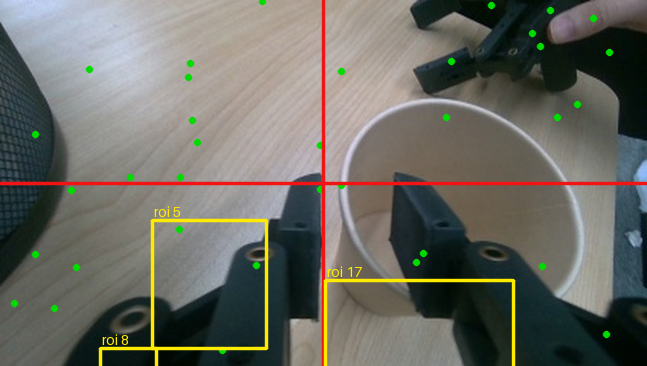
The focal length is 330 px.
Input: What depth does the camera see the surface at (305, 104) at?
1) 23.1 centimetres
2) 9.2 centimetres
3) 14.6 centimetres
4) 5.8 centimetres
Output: 1
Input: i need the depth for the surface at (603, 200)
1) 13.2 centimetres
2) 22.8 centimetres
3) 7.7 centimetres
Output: 2
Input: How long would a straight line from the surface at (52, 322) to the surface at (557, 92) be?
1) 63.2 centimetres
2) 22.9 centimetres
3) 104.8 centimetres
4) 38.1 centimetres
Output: 4
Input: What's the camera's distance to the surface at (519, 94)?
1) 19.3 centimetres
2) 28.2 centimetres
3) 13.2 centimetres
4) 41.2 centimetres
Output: 2
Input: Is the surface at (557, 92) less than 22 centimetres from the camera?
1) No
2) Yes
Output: 1
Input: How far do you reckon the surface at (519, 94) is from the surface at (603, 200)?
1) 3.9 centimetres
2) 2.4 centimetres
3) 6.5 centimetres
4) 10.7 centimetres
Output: 4
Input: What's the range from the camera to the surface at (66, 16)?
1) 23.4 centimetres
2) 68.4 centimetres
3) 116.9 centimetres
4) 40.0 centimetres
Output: 1
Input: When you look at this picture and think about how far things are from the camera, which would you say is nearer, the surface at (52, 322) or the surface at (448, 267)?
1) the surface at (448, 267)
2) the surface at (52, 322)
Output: 1
